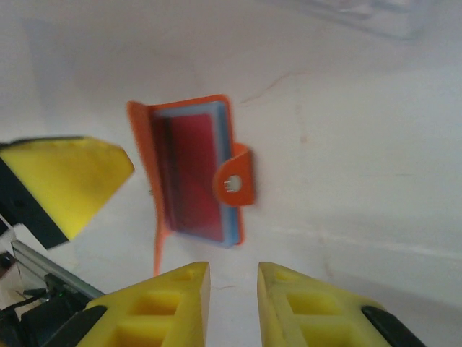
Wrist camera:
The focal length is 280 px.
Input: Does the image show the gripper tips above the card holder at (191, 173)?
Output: no
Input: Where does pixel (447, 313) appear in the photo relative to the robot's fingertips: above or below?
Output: below
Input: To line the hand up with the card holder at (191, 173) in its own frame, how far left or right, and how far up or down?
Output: left by 0.030 m, down by 0.021 m
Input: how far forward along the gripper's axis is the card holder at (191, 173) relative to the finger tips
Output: 0.116 m
